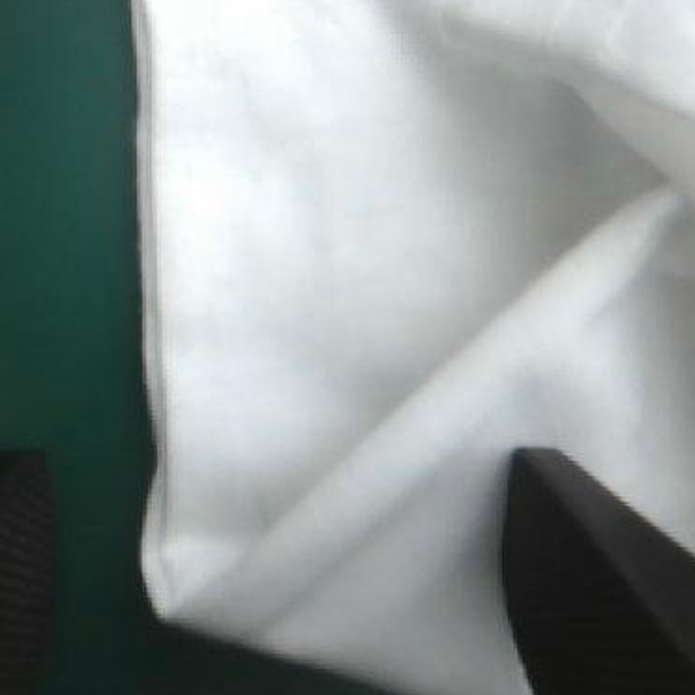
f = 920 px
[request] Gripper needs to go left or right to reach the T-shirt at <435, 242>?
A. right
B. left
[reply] A.
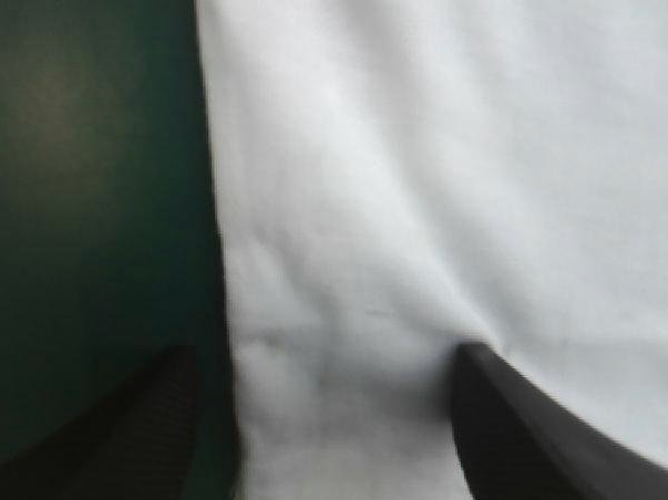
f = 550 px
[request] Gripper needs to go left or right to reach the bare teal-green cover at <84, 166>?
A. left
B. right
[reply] A.
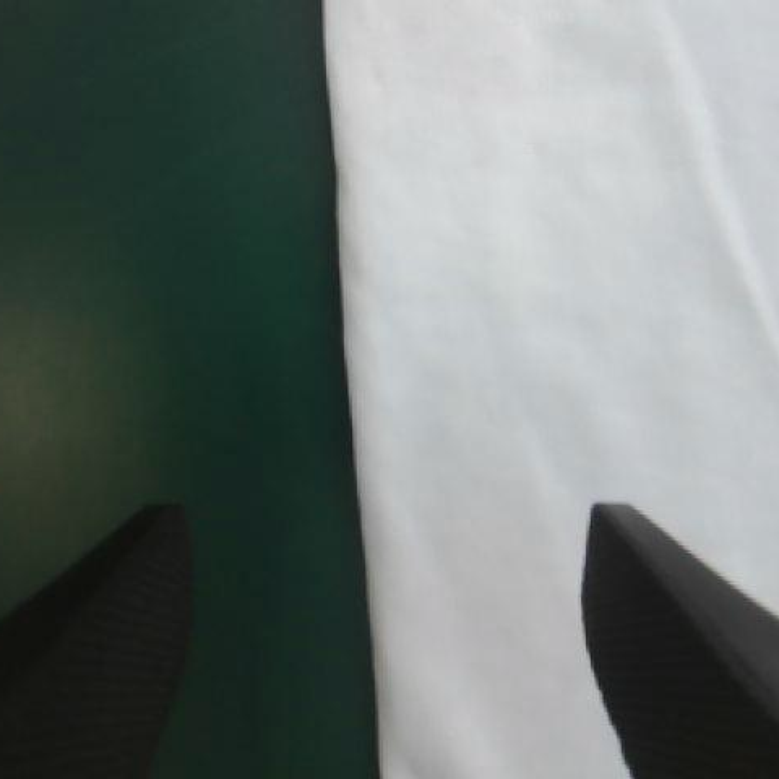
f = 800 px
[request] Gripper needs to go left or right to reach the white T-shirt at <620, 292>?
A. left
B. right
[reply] B.
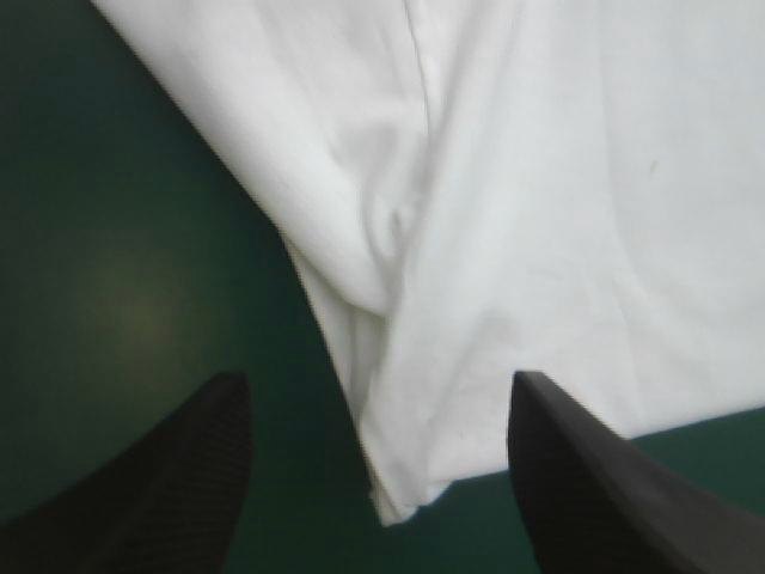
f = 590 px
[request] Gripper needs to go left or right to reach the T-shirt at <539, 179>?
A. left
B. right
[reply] B.
